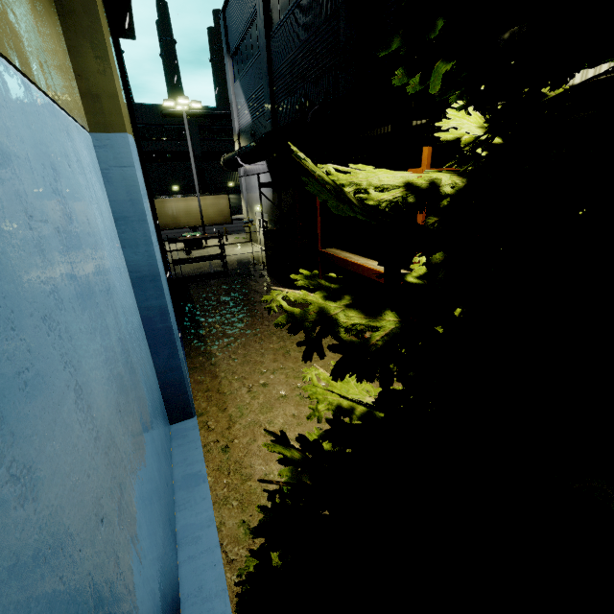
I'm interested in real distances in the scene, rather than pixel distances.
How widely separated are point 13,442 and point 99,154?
446 cm

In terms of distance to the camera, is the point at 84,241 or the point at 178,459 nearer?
the point at 84,241

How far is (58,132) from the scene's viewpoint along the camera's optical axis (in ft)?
8.52

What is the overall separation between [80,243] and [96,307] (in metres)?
0.54

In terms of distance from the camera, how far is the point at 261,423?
6000 mm

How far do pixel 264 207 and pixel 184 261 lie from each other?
8123 millimetres

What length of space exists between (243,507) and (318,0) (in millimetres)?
14996

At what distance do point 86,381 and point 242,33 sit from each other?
23259mm

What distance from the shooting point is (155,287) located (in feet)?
16.8

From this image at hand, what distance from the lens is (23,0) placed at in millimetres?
2432

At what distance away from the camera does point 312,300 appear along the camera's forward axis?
1877mm

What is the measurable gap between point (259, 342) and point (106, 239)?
582cm

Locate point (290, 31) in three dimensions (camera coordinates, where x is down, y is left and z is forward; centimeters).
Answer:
(-1161, 71, 1292)

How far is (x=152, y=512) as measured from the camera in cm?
301

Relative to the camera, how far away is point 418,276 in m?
2.24

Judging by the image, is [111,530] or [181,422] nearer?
[111,530]

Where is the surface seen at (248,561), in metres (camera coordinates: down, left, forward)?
(2.06, 0.47, 2.48)

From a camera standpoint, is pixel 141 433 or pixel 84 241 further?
pixel 141 433

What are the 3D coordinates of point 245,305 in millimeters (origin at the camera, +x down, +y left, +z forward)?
(-56, 2422, 12016)

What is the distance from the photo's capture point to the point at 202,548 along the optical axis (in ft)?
12.9

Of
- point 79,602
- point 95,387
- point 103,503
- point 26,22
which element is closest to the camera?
point 79,602

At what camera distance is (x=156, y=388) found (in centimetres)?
530

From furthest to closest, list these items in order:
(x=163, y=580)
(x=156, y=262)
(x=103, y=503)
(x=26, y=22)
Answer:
1. (x=156, y=262)
2. (x=163, y=580)
3. (x=26, y=22)
4. (x=103, y=503)
